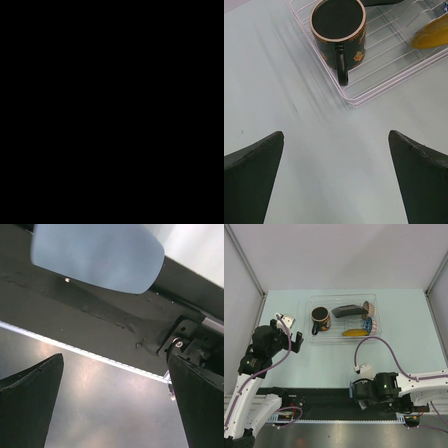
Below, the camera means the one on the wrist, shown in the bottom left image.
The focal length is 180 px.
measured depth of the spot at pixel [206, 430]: 0.087 m
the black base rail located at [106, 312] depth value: 0.239 m
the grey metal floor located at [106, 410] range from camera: 0.347 m
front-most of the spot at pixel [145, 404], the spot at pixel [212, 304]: the spot at pixel [212, 304]
